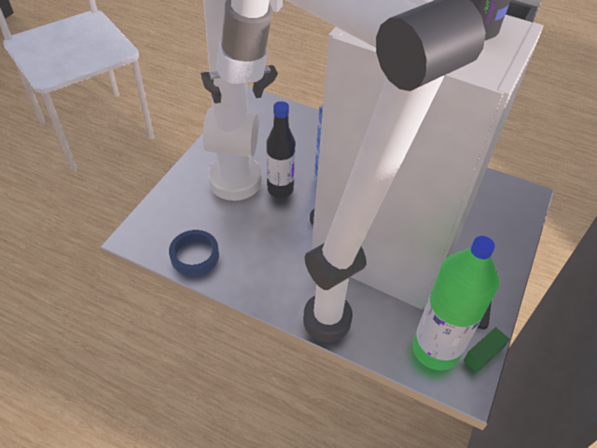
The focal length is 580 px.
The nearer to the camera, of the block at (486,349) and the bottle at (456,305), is the bottle.
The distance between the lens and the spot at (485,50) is seventy-seven centimetres.
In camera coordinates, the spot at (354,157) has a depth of ninety-one centimetres.
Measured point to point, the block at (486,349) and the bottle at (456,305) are twenty centimetres apart.
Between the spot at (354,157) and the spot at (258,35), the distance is twenty-three centimetres.
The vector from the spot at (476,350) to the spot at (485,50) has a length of fifty-two centimetres.
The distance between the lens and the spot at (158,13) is three hundred forty-two centimetres.
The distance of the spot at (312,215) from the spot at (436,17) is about seventy-four centimetres.
